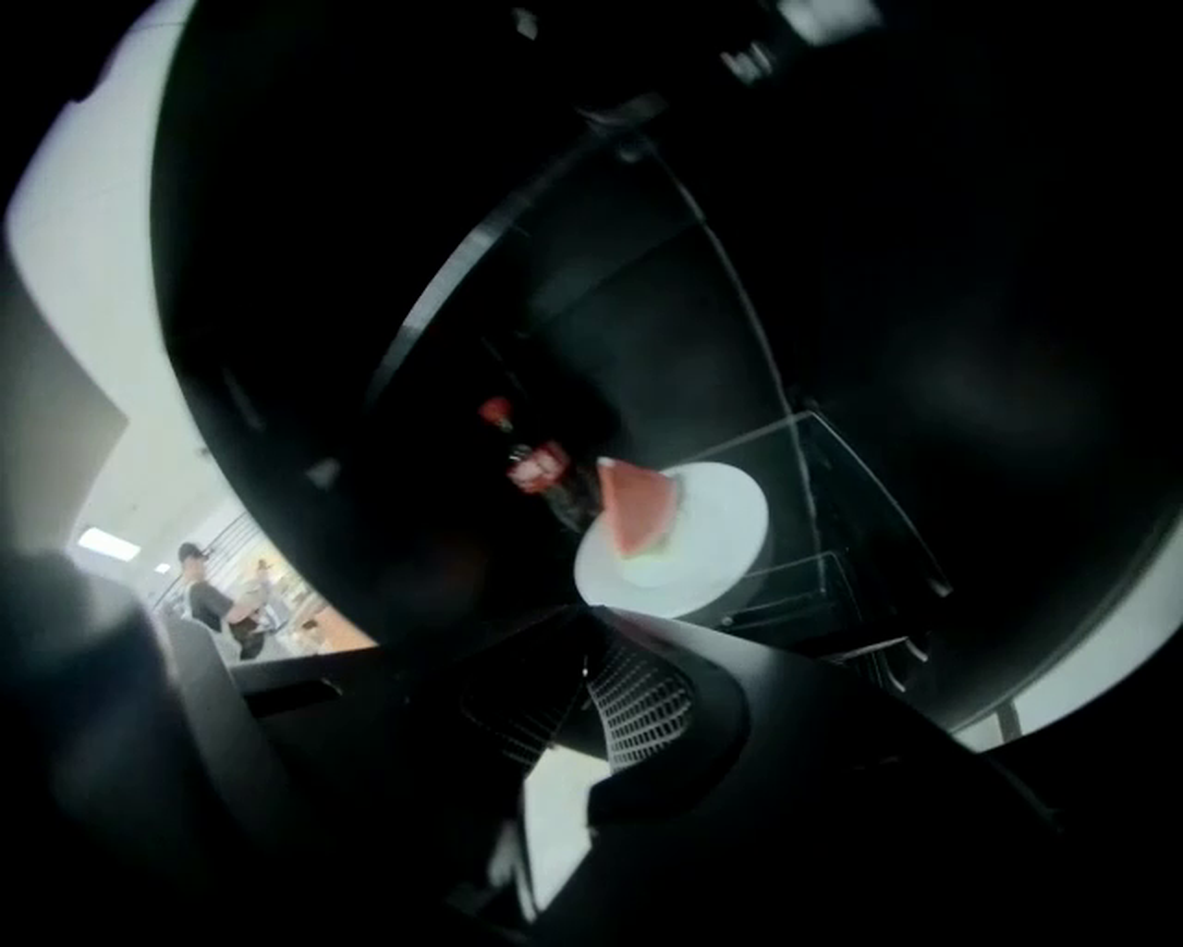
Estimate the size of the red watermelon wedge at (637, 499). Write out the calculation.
Real size ~ 6.4 cm
Edge pixels: (637, 467), (637, 553)
Size in the image = 553 - 467 = 86 px
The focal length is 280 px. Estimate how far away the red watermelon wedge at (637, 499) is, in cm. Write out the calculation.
Distance = focal length * real size / size in the image = 280 * 6.4 / 86 = 20.8 cm
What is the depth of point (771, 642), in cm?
39.9
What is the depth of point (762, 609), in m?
0.458
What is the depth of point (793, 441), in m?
0.274
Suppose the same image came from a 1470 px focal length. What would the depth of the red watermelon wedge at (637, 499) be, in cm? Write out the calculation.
Distance = focal length * real size / size in the image = 1470 * 6.4 / 86 = 109.4 cm
